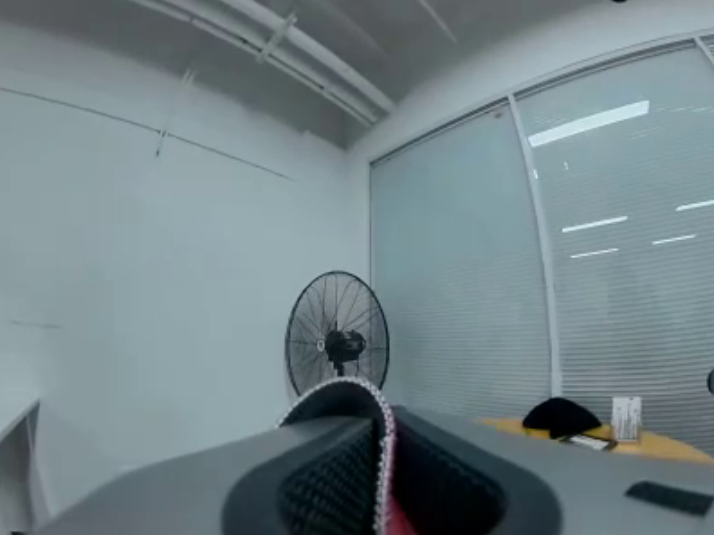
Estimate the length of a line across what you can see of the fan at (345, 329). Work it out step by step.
Real size ~ 51.8 cm
Opposite edges: (288, 335), (386, 326)
Size in the image = sqrt((386 - 288)**2 + (335 - 326)**2) = 98 px
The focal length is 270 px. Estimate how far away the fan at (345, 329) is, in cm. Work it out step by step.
Distance from the camera = focal length * real size / size in the image = 270 * 51.8 / 98 = 142.7 cm
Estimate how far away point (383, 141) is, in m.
1.818
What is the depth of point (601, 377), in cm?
85.1
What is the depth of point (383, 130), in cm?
183.5
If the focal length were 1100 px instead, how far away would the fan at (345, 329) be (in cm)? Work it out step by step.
Distance from the camera = focal length * real size / size in the image = 1100 * 51.8 / 98 = 581.4 cm
